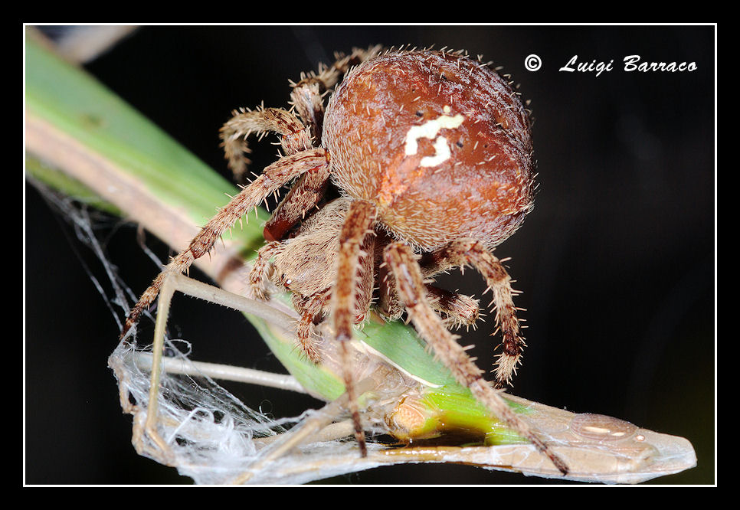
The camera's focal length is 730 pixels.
Camera-to-spider range, in metres?
=> 0.041 m
Camera-to-spot at pixel 634,48 range, in metres?
=> 0.054 m
Camera-to-spot at pixel 95,168 range, in metres?
=> 0.044 m
Camera-to-spot at pixel 661,90 range, in metres?
=> 0.057 m
Camera-to-spot at pixel 482,140 range, in metres?
=> 0.040 m
Determine the distance from the spot at pixel 95,168 to the spider seen at 388,206. (in metres)
=> 0.018 m
